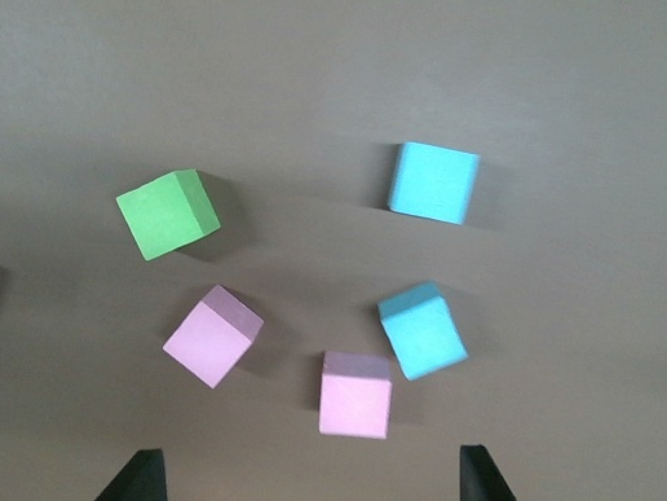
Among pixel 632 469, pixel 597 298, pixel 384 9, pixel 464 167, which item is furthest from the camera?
pixel 632 469

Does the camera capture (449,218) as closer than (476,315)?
Yes

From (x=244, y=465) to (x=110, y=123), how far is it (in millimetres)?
378

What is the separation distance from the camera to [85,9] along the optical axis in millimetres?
464

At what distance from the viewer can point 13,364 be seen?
0.533 m

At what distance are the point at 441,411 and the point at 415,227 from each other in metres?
0.197

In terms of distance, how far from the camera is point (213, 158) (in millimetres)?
482

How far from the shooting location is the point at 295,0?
0.453 m

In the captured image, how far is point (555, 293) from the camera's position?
1.599 feet

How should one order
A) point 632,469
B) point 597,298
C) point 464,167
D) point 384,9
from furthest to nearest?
1. point 632,469
2. point 597,298
3. point 384,9
4. point 464,167

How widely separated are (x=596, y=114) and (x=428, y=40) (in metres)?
0.169

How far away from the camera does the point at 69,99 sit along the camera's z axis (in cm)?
48.0

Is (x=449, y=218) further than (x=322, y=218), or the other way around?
(x=322, y=218)

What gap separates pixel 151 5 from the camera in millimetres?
461

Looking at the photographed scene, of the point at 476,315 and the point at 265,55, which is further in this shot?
the point at 476,315

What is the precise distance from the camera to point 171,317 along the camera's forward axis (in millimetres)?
514

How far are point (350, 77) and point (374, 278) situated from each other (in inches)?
7.52

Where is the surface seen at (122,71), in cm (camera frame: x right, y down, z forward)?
(-19.6, -16.5, 47.3)

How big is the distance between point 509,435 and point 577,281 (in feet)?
0.582

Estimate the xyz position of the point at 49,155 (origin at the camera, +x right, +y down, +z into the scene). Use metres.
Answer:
(-0.273, -0.091, 0.490)

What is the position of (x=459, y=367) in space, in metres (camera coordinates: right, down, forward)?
(0.130, 0.120, 0.507)

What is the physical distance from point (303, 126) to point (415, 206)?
135 mm

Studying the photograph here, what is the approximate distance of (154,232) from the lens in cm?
43.7
